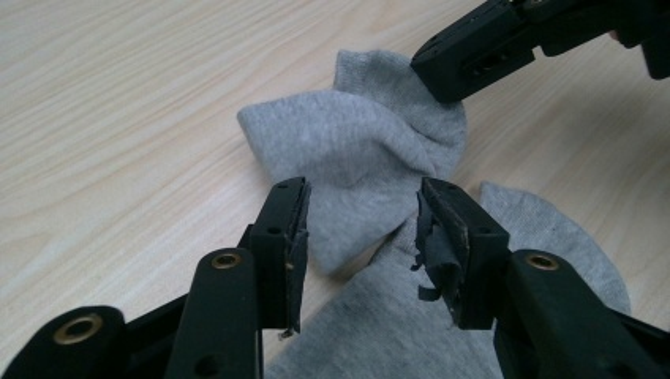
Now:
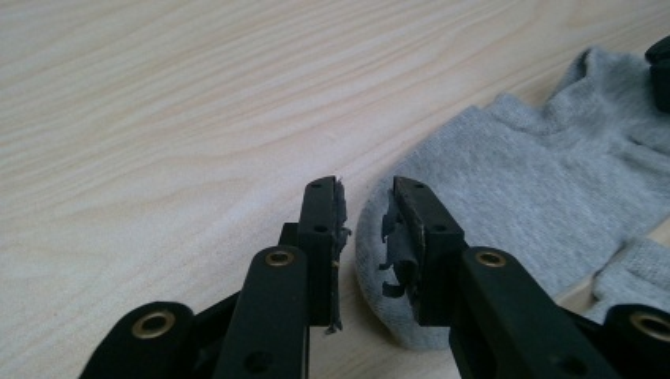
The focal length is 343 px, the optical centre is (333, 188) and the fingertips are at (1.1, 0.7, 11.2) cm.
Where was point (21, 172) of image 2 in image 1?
out of view
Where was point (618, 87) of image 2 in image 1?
[390, 79]
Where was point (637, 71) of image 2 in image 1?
[394, 66]
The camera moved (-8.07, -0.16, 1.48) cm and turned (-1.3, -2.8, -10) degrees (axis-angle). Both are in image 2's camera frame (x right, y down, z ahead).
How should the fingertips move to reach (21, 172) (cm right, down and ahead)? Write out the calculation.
Match in image 1: out of view, so can't triangulate
Depth by eye ≈ 13.5 cm
Right of the camera = (x - centre x) × depth / focal length = (21 - 333) × 13.5 / 343 = -12.3 cm
Down from the camera = (y - centre y) × depth / focal length = (172 - 188) × 13.5 / 343 = -0.6 cm
From the fingertips = (right, down, depth) - fingertips = (-12.3, -0.6, 13.5) - (1.1, 0.7, 11.2) = (-13.4, -1.3, 2.3) cm
Would closing now pinch that exact spot? no
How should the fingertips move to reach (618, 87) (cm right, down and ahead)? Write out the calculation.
Match in image 1: (390, 79)
Lens distortion: small
Corrected for the turn = (390, 79) rotated by (1.3, 2.8, 10) degrees = (427, 82)
Disparity in x = 427 - 618 = -191 px
Pixels from centre = 427 - 333 = 94 px
Depth = (focal length × move right - pixels from centre × move ahead) / disparity = (343 × (-8.07) - 94 × 1.48) / (-191) = (-2768.01 - 139.12) / (-191) = -2907.13 / (-191) = 15.2 cm
Right of the camera ≈ 12.8 cm
Down from the camera ≈ -4.5 cm
From the fingertips = (right, down, depth) - fingertips = (12.8, -4.5, 15.2) - (1.1, 0.7, 11.2) = (11.7, -5.2, 4.0) cm
Would closing now pinch that exact spot? no
